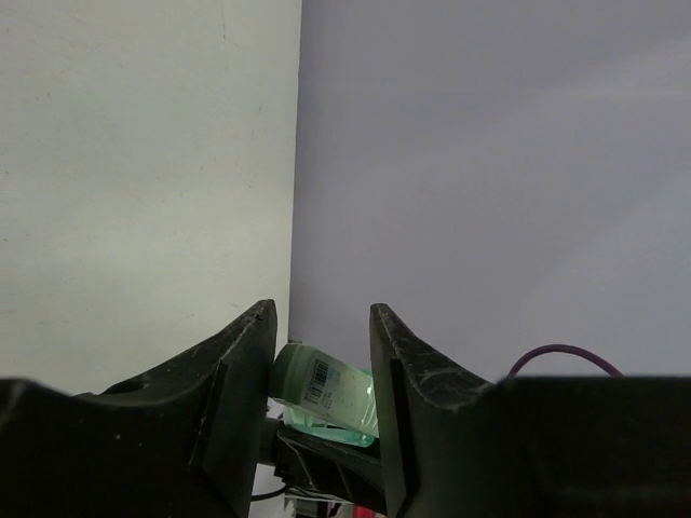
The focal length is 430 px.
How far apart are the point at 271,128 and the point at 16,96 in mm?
411

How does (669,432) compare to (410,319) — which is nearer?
(669,432)

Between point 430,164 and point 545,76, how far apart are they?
23.5 cm

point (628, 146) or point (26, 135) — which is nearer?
point (26, 135)

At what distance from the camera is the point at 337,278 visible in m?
0.83

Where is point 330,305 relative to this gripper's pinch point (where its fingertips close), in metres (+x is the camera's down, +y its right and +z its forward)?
(0.068, -0.007, 0.692)

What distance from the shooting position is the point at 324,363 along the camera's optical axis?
0.480 ft

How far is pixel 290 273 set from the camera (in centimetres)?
84.6

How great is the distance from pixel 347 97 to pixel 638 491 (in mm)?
811

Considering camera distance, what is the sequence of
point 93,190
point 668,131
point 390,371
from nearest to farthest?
point 390,371
point 93,190
point 668,131

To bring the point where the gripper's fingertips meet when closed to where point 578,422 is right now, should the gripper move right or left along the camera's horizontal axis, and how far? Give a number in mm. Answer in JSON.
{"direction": "right", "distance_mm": 24}

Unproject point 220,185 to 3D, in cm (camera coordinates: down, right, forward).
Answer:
(-9.1, -13.6, 49.6)

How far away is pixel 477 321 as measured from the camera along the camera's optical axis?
784 millimetres

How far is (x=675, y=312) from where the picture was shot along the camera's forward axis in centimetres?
70.8

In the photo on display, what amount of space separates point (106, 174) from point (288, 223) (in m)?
0.45

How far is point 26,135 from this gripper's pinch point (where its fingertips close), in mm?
229

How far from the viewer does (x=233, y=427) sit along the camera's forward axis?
91 millimetres

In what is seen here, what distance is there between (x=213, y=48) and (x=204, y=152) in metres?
0.11

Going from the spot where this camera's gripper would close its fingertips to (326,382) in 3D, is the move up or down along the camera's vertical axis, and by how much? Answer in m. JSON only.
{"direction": "down", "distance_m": 0.025}

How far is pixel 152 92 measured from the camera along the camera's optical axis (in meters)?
0.36

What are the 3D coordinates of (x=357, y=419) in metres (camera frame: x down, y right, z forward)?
(0.055, 0.007, 0.148)

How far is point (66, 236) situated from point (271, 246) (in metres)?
0.40

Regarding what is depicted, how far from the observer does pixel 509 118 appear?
0.72m

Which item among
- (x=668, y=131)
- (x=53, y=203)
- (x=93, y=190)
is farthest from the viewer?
(x=668, y=131)

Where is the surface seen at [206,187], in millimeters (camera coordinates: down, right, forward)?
(-83, -144, 465)

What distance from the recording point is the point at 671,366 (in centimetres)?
72.3

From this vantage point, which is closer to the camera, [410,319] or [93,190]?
[93,190]
